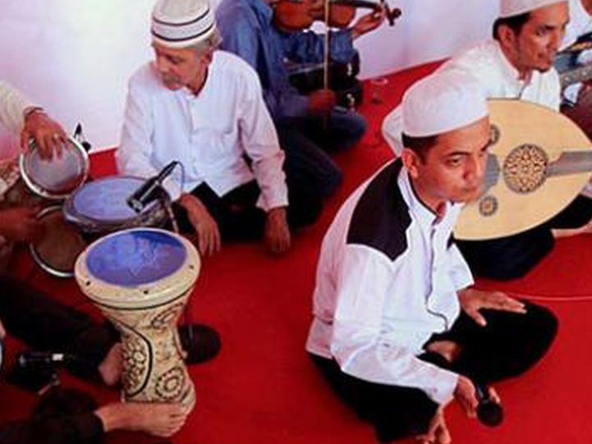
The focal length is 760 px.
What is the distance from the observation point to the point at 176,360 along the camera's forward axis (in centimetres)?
225

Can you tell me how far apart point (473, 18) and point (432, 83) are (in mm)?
3339

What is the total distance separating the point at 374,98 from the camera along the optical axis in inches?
176

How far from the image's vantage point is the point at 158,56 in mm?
2664

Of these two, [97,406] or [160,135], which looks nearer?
[97,406]

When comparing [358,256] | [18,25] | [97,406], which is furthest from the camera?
[18,25]

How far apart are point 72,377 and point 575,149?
1923 mm

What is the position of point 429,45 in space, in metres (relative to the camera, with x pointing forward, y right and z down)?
(4.94, 0.87, -1.16)

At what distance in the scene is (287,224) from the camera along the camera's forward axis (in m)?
3.14

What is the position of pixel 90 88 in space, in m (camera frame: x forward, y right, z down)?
(3.79, -1.00, -0.66)

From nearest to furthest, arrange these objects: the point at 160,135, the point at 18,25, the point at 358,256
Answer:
the point at 358,256
the point at 160,135
the point at 18,25

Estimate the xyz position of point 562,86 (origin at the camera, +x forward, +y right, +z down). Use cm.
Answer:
(346, 124, -63)

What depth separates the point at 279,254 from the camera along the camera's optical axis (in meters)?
3.08

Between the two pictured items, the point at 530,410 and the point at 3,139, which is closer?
the point at 530,410

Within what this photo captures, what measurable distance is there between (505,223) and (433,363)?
741 mm

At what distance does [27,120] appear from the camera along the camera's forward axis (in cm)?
268

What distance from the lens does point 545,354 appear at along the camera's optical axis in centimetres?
256

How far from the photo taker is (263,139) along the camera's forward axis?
3.01 metres

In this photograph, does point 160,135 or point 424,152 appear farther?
point 160,135

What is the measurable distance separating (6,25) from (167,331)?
6.44 ft

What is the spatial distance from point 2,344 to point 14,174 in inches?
36.2

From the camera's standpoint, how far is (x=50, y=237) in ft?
9.13

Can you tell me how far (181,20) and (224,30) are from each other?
710 millimetres
